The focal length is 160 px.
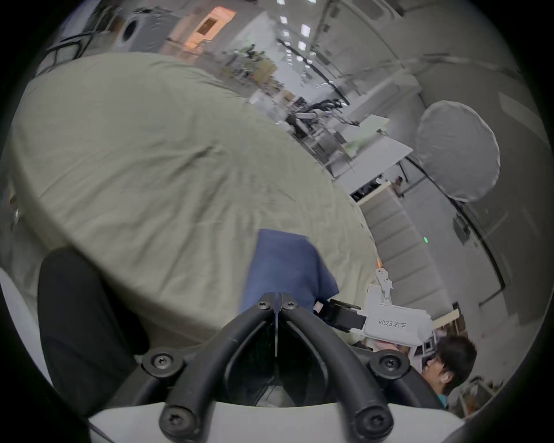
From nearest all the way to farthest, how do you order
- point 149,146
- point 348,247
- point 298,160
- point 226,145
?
point 149,146, point 226,145, point 348,247, point 298,160

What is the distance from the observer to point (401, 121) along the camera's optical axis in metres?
4.460

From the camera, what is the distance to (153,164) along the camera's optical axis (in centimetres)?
20.5

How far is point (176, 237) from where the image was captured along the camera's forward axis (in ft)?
0.612

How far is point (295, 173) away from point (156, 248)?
0.561m

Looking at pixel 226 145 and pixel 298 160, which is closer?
pixel 226 145

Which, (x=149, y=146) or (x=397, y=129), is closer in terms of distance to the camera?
(x=149, y=146)

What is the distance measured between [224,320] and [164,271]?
9.4 centimetres

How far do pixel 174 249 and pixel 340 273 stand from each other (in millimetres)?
448

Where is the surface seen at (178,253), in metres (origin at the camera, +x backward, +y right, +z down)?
(-0.179, -0.123, 0.039)

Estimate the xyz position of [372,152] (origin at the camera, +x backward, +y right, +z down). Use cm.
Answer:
(-308.3, 215.3, -158.1)

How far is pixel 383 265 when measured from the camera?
0.935 m

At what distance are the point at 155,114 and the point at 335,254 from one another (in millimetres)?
636

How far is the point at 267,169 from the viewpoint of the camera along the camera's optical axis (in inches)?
18.68

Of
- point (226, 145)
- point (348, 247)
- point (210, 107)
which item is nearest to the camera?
point (226, 145)

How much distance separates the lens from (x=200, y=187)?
0.843 ft

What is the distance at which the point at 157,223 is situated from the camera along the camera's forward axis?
0.175 metres

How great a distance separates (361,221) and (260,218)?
38.56 inches

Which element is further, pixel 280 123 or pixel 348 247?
pixel 280 123

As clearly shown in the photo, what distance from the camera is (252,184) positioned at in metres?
0.373

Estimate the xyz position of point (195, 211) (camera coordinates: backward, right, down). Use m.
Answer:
(-0.228, -0.123, -0.016)

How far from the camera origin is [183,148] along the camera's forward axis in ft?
0.882

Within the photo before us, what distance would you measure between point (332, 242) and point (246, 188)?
1.140 ft
